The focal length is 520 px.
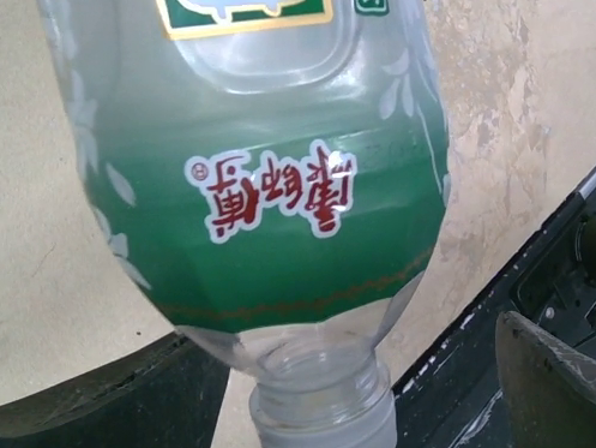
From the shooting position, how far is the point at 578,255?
41.1 cm

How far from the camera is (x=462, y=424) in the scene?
0.36m

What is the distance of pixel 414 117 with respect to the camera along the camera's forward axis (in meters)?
0.07

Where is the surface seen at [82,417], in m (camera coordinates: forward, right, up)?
(0.082, -0.031, -0.029)

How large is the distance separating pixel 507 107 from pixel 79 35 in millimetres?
414

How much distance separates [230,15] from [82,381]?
0.231 feet

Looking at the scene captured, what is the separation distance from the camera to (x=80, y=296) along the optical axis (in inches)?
11.76

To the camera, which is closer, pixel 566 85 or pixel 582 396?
pixel 582 396

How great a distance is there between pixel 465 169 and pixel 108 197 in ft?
1.19

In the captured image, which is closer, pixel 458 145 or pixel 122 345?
pixel 122 345

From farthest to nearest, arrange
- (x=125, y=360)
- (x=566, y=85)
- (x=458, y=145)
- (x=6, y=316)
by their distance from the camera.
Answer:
(x=566, y=85)
(x=458, y=145)
(x=6, y=316)
(x=125, y=360)

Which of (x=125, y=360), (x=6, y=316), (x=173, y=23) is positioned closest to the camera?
(x=173, y=23)

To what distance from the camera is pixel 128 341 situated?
0.30m

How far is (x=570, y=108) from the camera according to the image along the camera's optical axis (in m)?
0.45

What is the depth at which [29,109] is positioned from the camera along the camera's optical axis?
0.30 metres

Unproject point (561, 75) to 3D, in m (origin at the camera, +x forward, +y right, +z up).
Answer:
(0.453, 0.246, 0.141)

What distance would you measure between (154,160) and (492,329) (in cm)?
37.1

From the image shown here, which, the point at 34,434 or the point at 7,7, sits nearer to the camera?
the point at 34,434

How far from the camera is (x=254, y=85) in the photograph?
6.9 centimetres

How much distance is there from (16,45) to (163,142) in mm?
280

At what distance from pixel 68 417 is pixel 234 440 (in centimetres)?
25.5

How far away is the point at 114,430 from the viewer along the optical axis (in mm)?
89

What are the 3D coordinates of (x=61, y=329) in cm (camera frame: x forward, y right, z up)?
(29.4, -12.2, -5.6)
